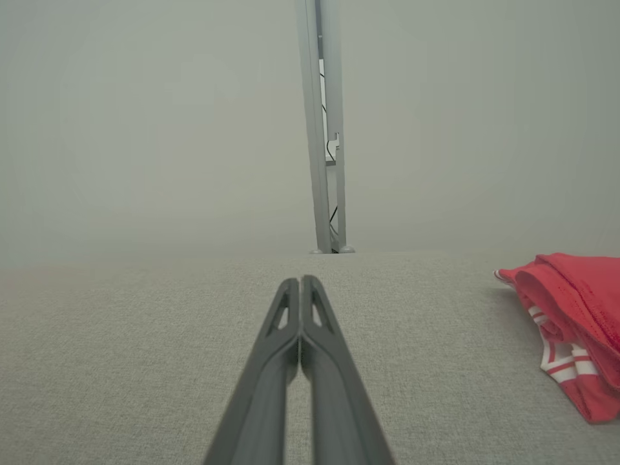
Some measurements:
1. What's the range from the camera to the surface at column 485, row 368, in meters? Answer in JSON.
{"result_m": 0.242}
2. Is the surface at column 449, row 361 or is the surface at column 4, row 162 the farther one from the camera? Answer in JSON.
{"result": "surface at column 4, row 162"}
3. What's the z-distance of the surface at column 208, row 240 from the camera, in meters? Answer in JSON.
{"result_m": 0.777}
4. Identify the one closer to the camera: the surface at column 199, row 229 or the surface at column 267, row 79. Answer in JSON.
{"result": "surface at column 267, row 79"}
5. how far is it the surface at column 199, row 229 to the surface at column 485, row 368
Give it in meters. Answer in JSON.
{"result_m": 0.675}
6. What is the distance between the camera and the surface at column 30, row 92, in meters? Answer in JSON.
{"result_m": 0.673}
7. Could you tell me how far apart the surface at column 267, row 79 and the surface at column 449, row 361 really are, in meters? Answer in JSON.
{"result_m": 0.608}
